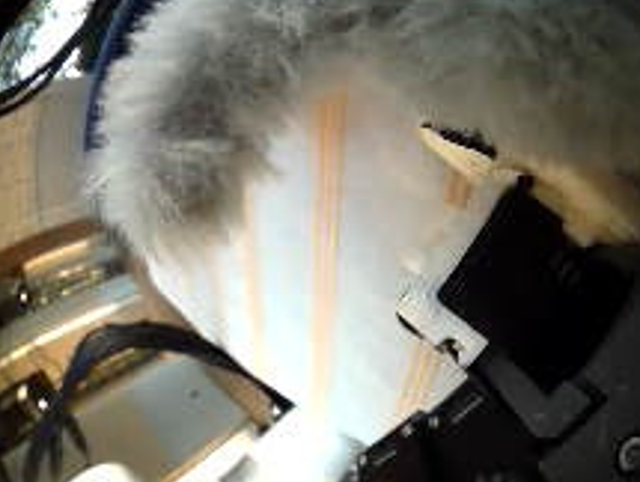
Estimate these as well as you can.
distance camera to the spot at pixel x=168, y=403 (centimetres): 248.7
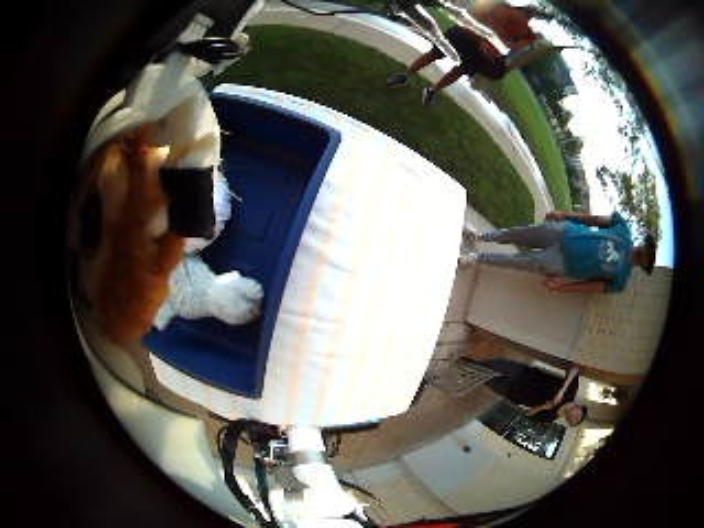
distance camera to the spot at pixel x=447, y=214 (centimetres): 40.7
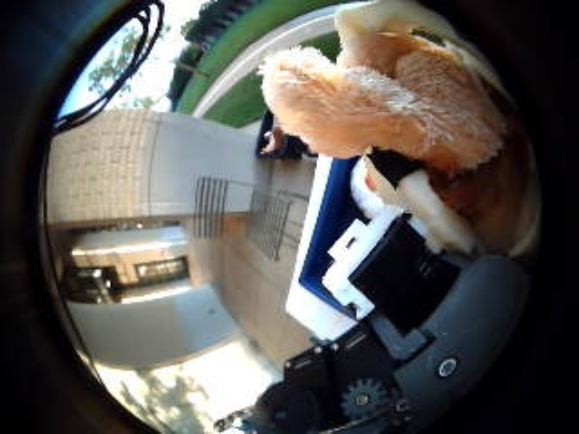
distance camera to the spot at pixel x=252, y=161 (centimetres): 134.0
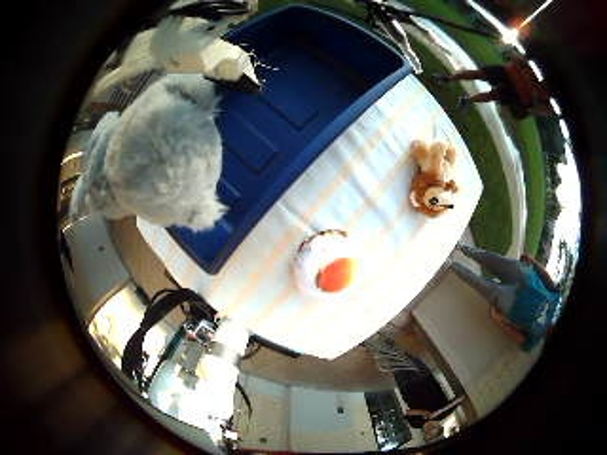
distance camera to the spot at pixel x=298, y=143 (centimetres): 21.4
